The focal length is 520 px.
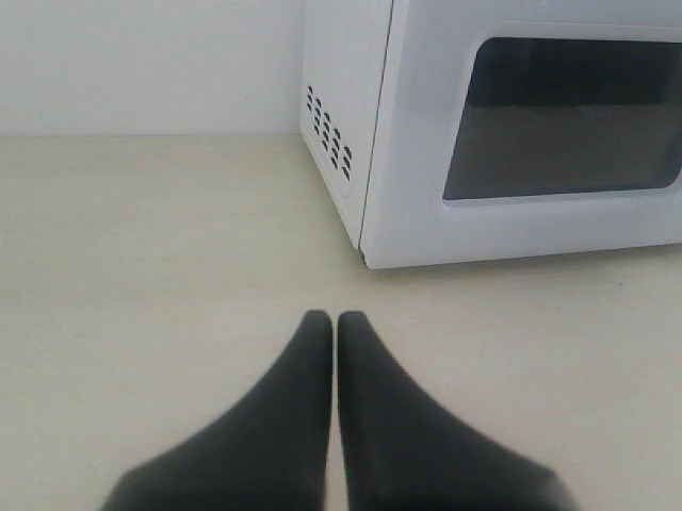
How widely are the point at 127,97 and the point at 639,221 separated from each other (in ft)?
1.73

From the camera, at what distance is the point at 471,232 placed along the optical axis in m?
0.42

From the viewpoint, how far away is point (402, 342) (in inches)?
14.61

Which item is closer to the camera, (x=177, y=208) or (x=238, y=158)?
(x=177, y=208)

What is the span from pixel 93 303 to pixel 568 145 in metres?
0.37

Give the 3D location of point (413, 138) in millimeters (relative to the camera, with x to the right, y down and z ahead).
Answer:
(51, -63, 356)

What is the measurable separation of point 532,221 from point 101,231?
0.36 meters

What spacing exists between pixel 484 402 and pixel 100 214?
0.36 m

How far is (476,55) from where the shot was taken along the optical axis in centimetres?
33.2

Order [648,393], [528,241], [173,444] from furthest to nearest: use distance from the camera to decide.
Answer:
[528,241] → [648,393] → [173,444]

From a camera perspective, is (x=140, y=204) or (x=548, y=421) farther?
(x=140, y=204)

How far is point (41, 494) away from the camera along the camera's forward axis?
263mm

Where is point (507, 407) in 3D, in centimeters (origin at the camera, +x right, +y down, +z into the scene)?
(10.6, 11.0, 33.1)

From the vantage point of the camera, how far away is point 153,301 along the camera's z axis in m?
0.39

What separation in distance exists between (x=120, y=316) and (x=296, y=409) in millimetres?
335

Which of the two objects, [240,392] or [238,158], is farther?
[238,158]

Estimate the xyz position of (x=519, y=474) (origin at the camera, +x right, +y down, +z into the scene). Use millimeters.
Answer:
(18, 25, 54)

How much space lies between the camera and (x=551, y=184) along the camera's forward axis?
0.42m

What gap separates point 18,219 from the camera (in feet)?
1.50

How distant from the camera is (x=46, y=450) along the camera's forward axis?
0.28 metres

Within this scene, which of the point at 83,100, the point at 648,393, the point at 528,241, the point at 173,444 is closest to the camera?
the point at 173,444

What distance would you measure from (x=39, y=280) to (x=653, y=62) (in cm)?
47.3

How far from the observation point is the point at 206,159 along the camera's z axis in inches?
23.08
